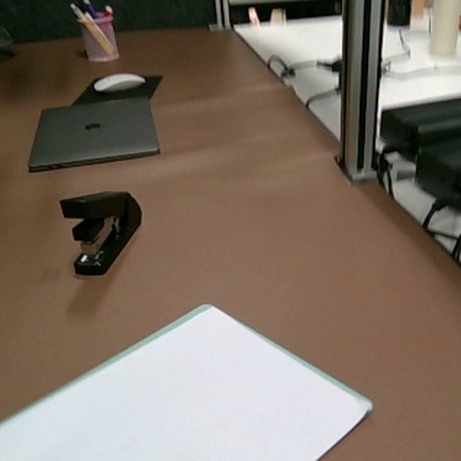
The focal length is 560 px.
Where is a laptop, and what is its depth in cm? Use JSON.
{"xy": [112, 129], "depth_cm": 101.2}
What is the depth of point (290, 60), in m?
1.400
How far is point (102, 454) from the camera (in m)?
0.440
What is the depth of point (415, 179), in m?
0.840
